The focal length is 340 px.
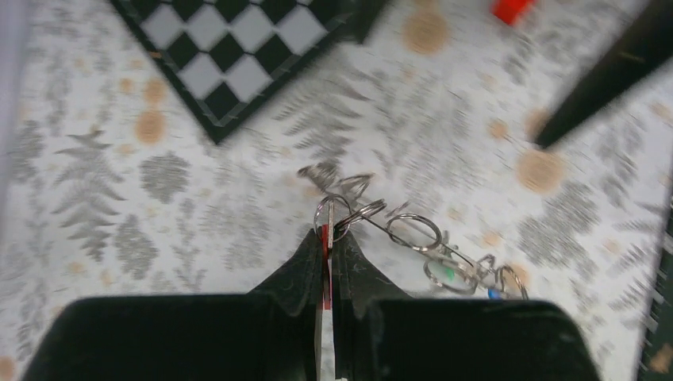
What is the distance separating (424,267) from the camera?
1.102 ft

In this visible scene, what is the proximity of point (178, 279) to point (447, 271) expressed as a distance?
0.291m

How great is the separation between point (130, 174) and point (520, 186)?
0.418 m

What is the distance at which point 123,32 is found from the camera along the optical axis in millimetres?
392

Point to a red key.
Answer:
[325, 271]

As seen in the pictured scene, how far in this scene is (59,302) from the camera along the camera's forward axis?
40.7cm

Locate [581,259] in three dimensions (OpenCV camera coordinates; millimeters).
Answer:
(225, 60, 313)

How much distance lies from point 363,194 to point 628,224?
243mm

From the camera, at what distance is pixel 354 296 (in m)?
0.077

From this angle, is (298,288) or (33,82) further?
(33,82)

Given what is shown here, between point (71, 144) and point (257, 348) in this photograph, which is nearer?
point (257, 348)

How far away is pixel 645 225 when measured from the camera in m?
0.304

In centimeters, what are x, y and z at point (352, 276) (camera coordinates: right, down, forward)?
(0.4, 2.2, 9.0)

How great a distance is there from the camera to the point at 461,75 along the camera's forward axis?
12.99 inches

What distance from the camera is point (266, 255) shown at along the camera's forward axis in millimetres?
363

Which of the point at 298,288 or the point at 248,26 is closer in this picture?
the point at 298,288

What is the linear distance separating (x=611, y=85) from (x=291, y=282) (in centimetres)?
8.5

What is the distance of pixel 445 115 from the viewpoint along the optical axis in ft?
1.091
